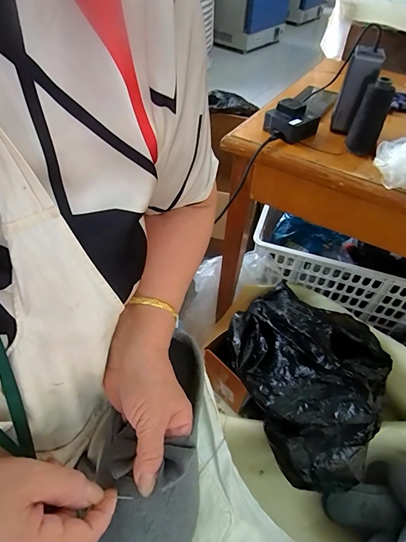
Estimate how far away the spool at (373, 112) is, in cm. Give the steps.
Endpoints: (385, 77), (356, 155)
Physical size ~ 13.3 cm
Size in pixels = sqrt((385 - 356)**2 + (155 - 77)**2) = 83 px
Focal length ~ 330 px
Distance from the camera = focal length * physical size / size in pixels = 330 * 13.3 / 83 = 52.9 cm
